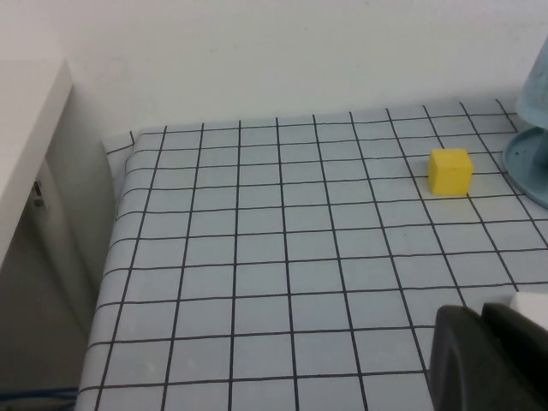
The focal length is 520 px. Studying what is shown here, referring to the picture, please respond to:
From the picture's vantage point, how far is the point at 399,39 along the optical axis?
0.680 meters

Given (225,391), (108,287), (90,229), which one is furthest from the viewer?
(90,229)

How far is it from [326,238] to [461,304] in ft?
0.473

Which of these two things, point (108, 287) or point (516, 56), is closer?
point (108, 287)

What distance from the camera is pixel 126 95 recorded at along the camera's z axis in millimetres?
708

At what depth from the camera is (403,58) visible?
697 mm

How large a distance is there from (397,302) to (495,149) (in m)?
0.293

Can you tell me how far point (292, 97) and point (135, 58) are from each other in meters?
0.212

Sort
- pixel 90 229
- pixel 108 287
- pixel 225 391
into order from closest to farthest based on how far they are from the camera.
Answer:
1. pixel 225 391
2. pixel 108 287
3. pixel 90 229

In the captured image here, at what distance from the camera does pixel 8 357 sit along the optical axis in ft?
3.388

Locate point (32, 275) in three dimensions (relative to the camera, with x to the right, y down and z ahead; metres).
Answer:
(-0.408, 0.108, 0.878)

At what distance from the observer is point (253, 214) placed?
0.572 metres

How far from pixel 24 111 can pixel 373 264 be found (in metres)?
0.404

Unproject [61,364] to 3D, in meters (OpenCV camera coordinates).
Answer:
(-0.432, 0.310, 1.057)

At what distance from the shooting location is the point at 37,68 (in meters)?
0.656

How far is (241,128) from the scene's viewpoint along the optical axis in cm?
72.1

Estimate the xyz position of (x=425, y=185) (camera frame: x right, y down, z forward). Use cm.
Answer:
(17.2, -2.9, 59.9)

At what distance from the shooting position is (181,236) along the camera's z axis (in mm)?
550

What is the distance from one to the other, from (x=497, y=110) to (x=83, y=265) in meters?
0.667

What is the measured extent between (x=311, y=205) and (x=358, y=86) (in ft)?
0.751

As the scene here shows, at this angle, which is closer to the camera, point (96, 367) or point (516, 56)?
point (96, 367)

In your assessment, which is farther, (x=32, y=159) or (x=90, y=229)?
(x=90, y=229)

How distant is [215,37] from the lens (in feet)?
2.177
